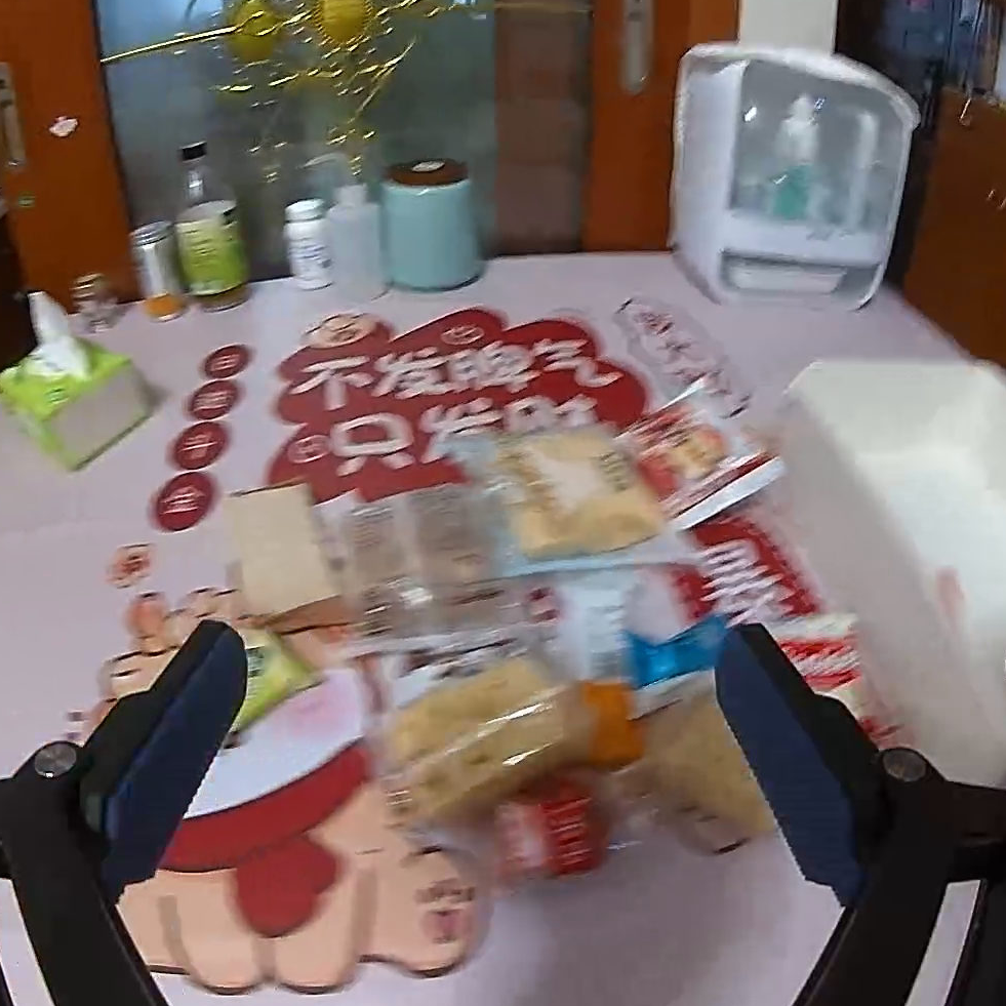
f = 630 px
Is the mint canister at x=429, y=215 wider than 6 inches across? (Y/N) N
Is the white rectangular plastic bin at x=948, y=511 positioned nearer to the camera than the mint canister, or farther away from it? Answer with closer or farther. Closer
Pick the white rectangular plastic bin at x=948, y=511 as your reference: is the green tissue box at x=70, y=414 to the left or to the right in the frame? Left
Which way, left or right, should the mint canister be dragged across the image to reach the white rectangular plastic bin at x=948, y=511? Right
